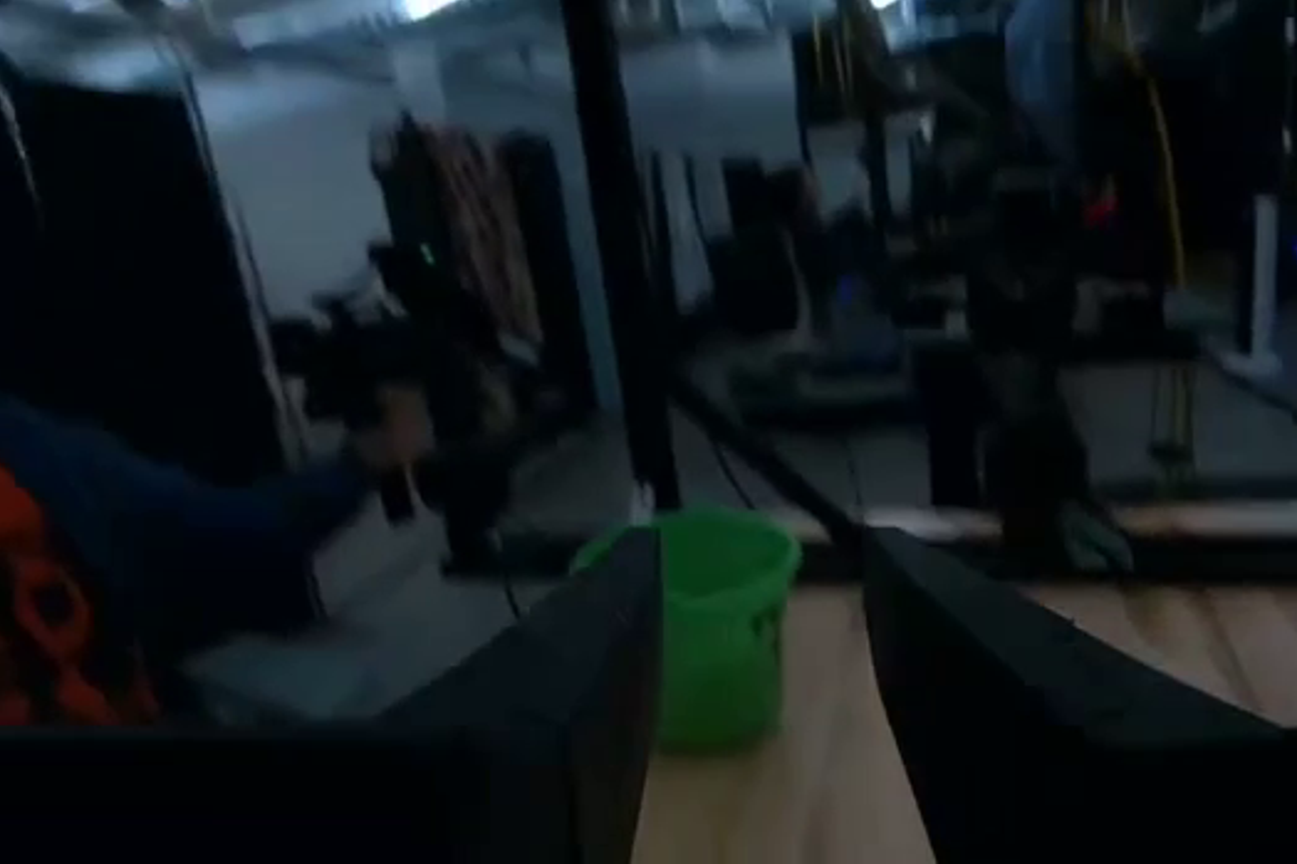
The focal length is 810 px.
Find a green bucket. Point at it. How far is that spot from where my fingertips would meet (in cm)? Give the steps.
Where the fingertips would meet: at (773, 560), depth ≈ 10.9 cm
Green bucket: at (728, 555), depth ≈ 64.5 cm
Forward = object depth - fingertip depth = 64.5 - 10.9 = 53.6 cm
Right of the fingertips ≈ 1.7 cm
Down from the fingertips ≈ 8.8 cm
Distance = sqrt(forward^2 + right^2 + down^2) = sqrt(53.6^2 + 1.7^2 + 8.8^2) = 54.3 cm
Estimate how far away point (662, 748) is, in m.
0.57
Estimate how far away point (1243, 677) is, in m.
0.57
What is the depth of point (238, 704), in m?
0.85
